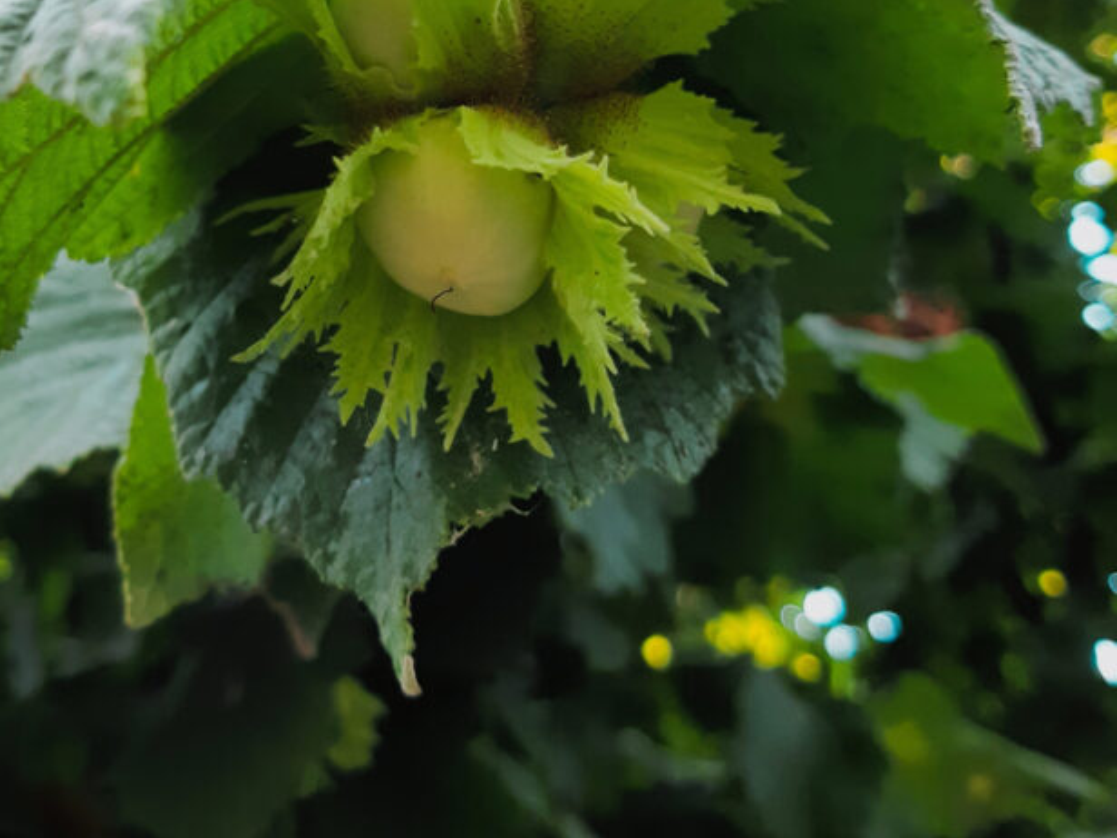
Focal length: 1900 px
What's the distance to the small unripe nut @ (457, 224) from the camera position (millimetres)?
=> 145 mm
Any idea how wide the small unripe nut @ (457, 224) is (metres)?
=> 0.016 m
